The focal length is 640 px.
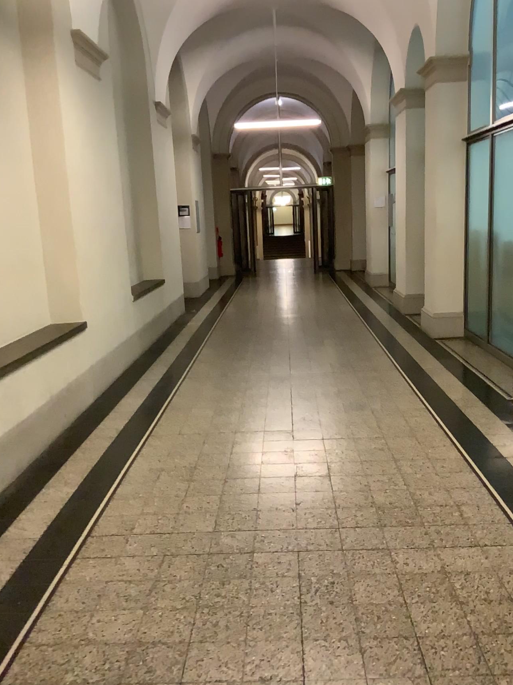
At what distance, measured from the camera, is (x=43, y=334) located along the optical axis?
4.63 metres

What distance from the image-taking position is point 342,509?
3.24m

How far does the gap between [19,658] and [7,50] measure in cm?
394

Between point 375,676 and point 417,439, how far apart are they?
2.19 meters

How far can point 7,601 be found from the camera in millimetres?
2590

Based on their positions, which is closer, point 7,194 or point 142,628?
point 142,628

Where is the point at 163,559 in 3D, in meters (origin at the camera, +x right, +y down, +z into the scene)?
(-0.41, 0.96, 2.84)

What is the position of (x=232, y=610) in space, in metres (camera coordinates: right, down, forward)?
(-0.09, 1.02, 2.45)

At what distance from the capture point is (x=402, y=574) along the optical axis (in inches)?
103

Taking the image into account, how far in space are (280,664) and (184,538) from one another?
977 mm

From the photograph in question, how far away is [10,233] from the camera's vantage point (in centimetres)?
440

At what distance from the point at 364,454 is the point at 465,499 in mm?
795

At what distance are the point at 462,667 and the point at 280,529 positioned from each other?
113cm

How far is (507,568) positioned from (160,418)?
2806 mm

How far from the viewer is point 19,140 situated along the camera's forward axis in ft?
14.8

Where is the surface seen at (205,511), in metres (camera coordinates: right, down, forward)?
(-0.26, 0.87, 3.29)

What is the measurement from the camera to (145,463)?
155 inches

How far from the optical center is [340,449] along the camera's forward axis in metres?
4.05

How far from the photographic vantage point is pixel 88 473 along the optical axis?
388 centimetres
